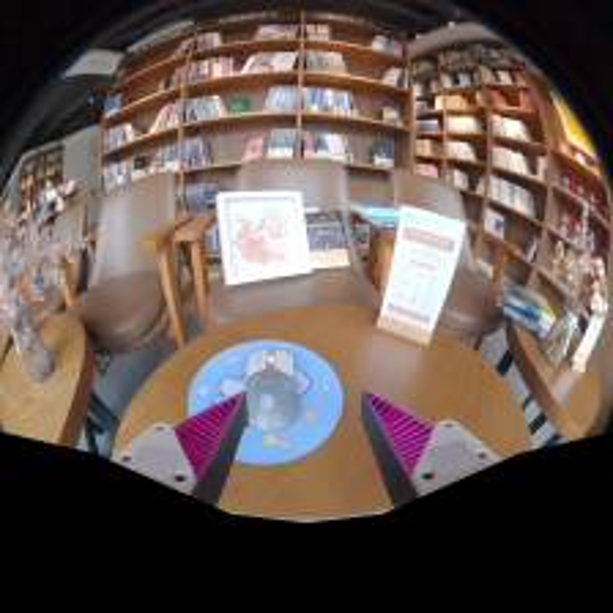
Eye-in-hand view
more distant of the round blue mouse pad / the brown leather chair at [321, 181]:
The brown leather chair.
